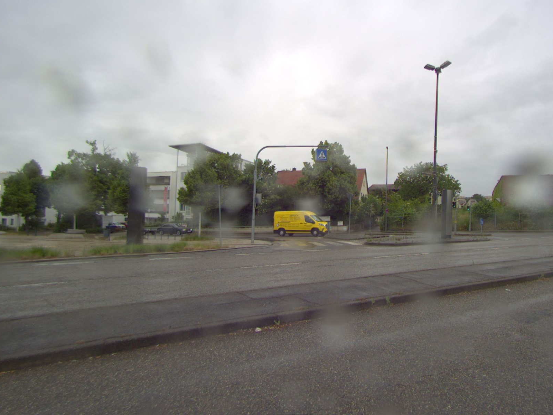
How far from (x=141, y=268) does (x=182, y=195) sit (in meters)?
19.3

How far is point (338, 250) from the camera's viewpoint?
13.0 meters

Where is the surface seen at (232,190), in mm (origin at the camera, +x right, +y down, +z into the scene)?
(-6289, -2441, 49641)

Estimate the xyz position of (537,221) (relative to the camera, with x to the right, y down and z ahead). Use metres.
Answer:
(29.08, 1.53, 36.11)

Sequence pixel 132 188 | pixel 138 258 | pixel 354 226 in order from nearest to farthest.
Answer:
pixel 138 258
pixel 132 188
pixel 354 226

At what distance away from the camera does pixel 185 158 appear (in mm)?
73183

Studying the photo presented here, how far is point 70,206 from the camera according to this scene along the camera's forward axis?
36.2m

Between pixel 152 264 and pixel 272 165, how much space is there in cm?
6094

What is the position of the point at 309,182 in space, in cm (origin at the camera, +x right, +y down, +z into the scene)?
(414, -305, 4219)

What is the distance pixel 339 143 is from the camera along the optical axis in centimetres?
4327

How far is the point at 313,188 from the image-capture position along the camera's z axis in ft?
138

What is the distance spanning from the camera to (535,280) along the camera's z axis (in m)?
7.20

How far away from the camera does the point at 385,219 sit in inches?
1656

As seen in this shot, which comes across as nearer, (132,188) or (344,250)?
(344,250)

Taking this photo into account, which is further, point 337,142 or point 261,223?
point 261,223

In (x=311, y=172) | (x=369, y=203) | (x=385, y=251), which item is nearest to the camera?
(x=385, y=251)

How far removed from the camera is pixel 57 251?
11.8m

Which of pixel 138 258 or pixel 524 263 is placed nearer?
pixel 524 263

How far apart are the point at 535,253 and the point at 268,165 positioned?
5823 centimetres

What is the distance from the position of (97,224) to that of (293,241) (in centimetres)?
4257

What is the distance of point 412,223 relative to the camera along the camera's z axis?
135 ft

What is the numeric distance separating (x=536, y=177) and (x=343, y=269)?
77909 millimetres

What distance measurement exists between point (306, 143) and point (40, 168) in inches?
2663
